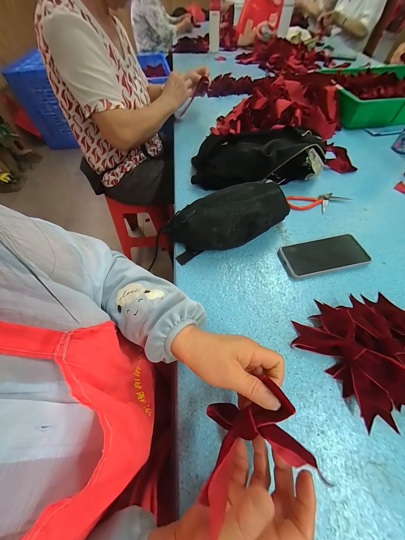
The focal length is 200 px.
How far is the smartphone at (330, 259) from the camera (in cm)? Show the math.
Edges: (282, 265), (361, 246)
True span across the line of sight ≈ 16.6 cm
Span in pixels = √((361 - 282)² + (265 - 246)²) = 81 px
Depth = focal length · true span / span in pixels = 200 · 16.6 / 81 = 41.0 cm
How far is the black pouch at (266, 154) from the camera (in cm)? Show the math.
Edges: (191, 162), (325, 152)
True span across the line of sight ≈ 36.6 cm
Span in pixels = √((325 - 191)² + (162 - 152)²) = 134 px
Depth = focal length · true span / span in pixels = 200 · 36.6 / 134 = 54.6 cm
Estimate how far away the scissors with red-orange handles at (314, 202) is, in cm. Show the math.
Edges: (288, 204), (350, 199)
True span across the line of sight ≈ 15.9 cm
Span in pixels = √((350 - 288)² + (204 - 199)²) = 62 px
Depth = focal length · true span / span in pixels = 200 · 15.9 / 62 = 51.3 cm
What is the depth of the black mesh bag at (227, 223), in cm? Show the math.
Edges: (170, 239), (285, 198)
True span across the line of sight ≈ 25.7 cm
Span in pixels = √((285 - 170)² + (239 - 198)²) = 122 px
Depth = focal length · true span / span in pixels = 200 · 25.7 / 122 = 42.1 cm
